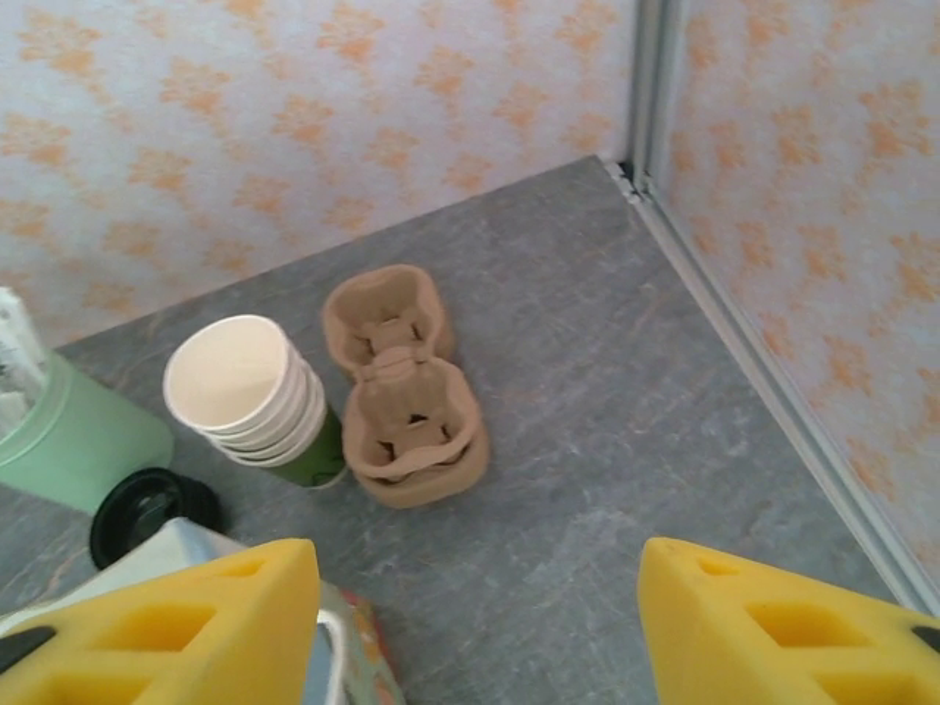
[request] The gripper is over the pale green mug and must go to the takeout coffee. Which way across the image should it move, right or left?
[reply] right
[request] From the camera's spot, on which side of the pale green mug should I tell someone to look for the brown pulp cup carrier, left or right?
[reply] right
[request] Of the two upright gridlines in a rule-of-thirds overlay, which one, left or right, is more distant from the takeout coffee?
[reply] right
